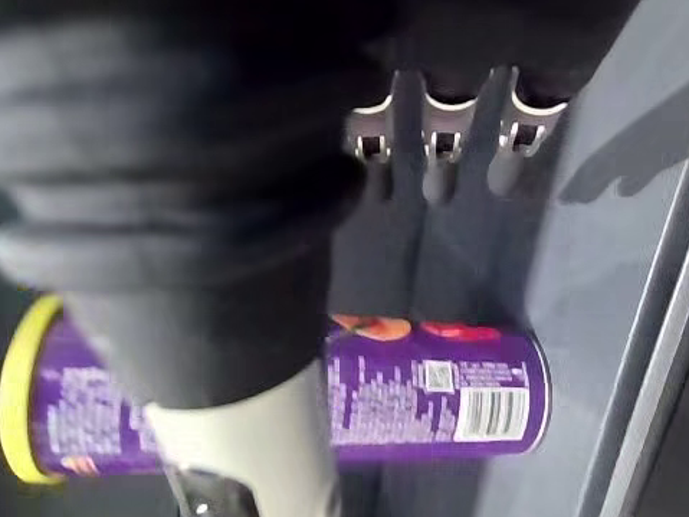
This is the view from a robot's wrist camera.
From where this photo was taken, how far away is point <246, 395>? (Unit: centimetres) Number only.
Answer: 6.6
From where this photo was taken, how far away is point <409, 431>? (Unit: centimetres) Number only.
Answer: 15.9
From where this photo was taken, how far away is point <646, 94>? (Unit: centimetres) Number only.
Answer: 13.8
